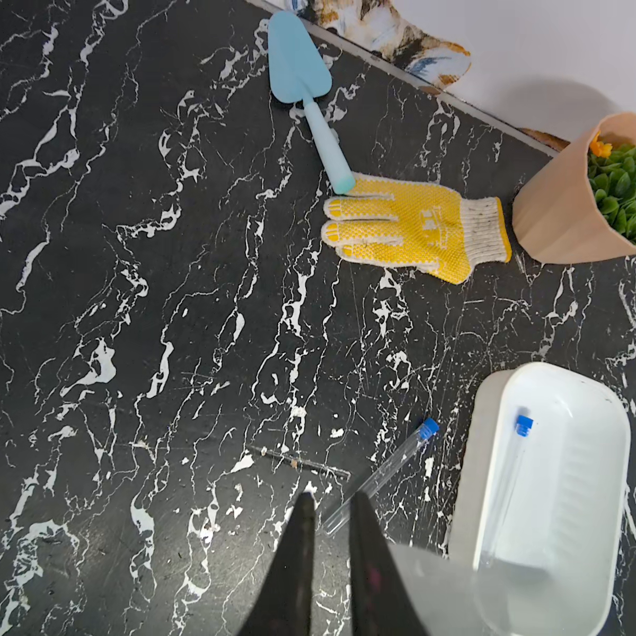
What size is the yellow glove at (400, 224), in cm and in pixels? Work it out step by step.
True size ≈ 23.6 cm
Edge pixels: (324, 208), (510, 247)
Size in pixels = sqrt((510 - 324)^2 + (247 - 208)^2) = 190 px
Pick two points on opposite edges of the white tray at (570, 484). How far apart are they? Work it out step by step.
True size ≈ 16.9 cm
Edge pixels: (458, 488), (622, 511)
Size in pixels = sqrt((622 - 458)^2 + (511 - 488)^2) = 166 px
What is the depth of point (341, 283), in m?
0.40
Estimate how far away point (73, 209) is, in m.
0.34
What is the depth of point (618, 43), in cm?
37.3
